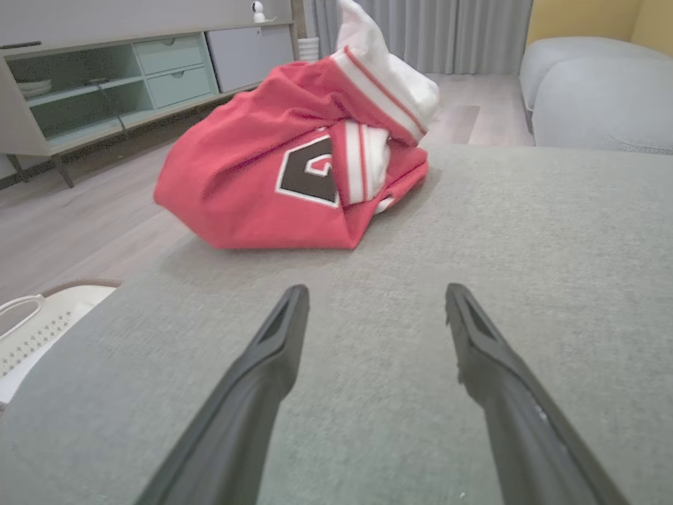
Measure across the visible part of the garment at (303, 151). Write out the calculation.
Real span ≈ 12.0 cm
Edge pixels: (247, 92), (369, 219)
Span in the image = sqrt((369 - 247)^2 + (219 - 92)^2) = 176 px
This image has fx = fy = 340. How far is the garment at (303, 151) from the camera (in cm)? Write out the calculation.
Depth = focal length * real span / span in the image = 340 * 12.0 / 176 = 23.2 cm
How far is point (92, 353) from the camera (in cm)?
20.3
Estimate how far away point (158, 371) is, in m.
0.19
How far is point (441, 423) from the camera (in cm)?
15.2
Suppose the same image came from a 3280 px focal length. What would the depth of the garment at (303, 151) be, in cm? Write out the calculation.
Depth = focal length * real span / span in the image = 3280 * 12.0 / 176 = 223.6 cm
